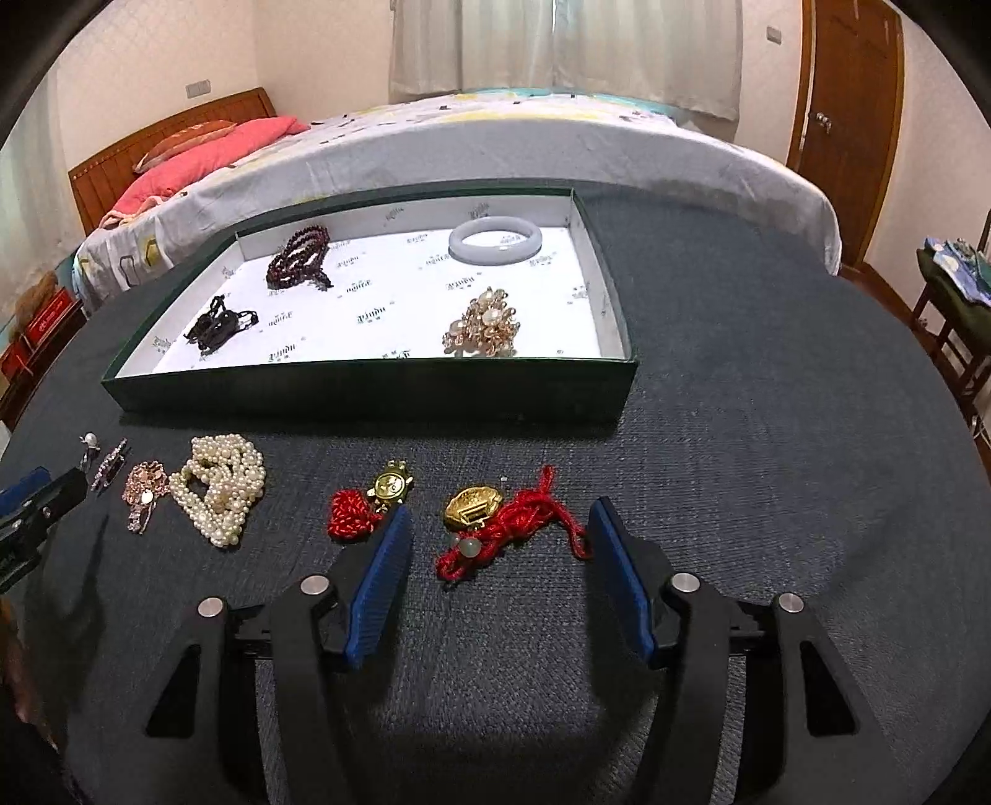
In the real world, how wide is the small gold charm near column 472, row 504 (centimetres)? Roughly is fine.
2 cm
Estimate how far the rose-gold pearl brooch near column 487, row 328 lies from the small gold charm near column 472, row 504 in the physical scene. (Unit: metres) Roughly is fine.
0.08 m
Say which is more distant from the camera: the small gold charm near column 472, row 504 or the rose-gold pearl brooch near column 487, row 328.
the rose-gold pearl brooch
